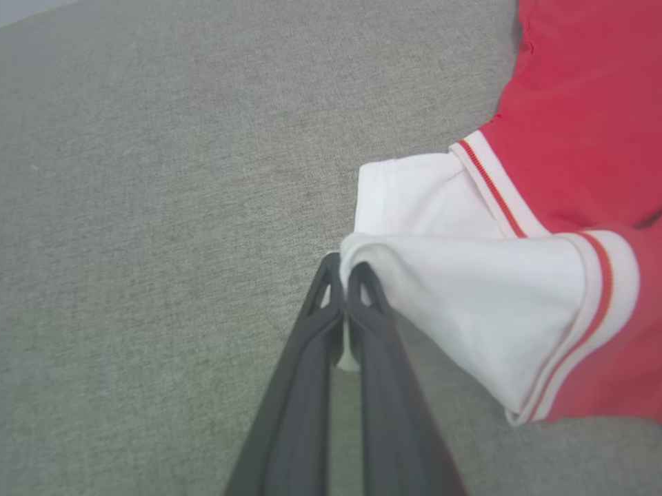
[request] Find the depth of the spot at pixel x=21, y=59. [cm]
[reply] 27.4 cm.
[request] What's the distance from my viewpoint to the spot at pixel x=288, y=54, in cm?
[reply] 21.5 cm.
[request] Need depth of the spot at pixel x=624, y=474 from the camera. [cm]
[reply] 11.0 cm.
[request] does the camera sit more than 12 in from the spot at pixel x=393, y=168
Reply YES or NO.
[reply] NO.
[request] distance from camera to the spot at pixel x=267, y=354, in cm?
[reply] 14.0 cm.
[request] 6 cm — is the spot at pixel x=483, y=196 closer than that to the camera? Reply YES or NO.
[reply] NO.
